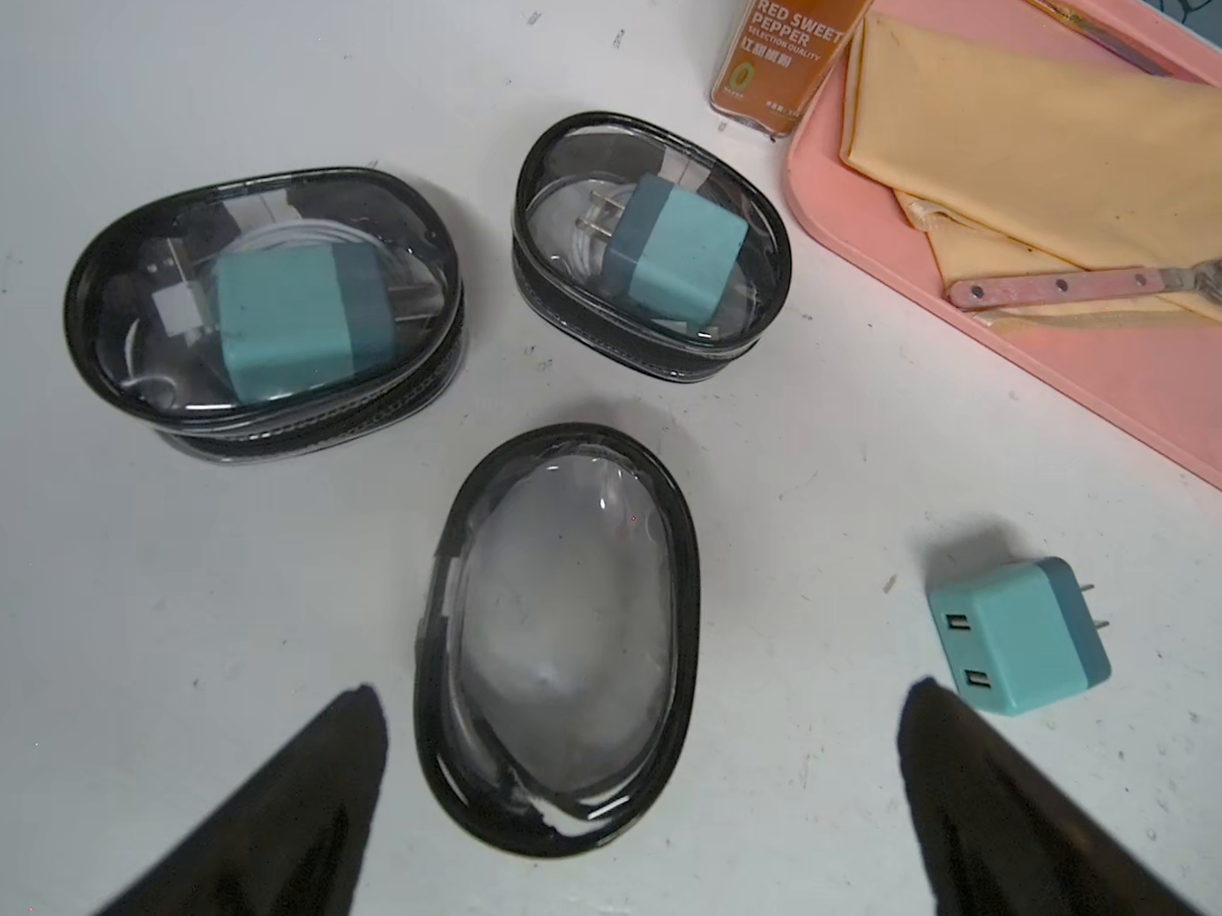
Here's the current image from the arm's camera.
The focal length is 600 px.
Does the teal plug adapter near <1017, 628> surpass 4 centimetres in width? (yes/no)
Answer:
yes
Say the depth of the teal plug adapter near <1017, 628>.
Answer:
8.0 inches
